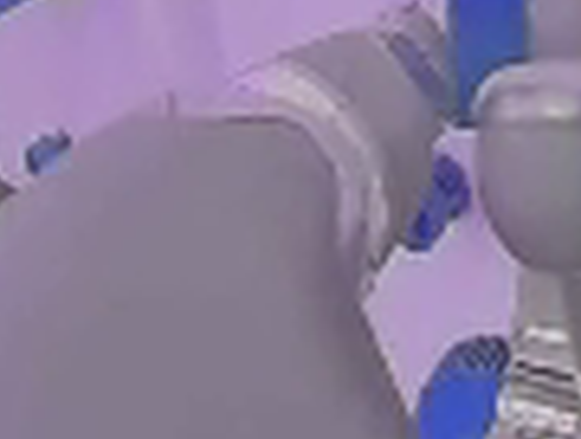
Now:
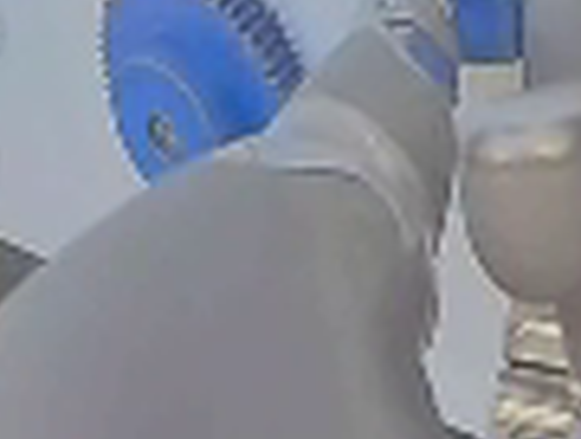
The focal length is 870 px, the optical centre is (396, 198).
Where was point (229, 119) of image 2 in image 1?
out of view
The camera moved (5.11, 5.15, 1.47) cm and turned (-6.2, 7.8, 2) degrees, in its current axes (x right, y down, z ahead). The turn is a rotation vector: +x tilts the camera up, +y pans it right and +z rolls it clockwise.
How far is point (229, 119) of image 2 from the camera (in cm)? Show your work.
Same point in image 1: out of view, so can't triangulate
Depth by eye ≈ 18.4 cm
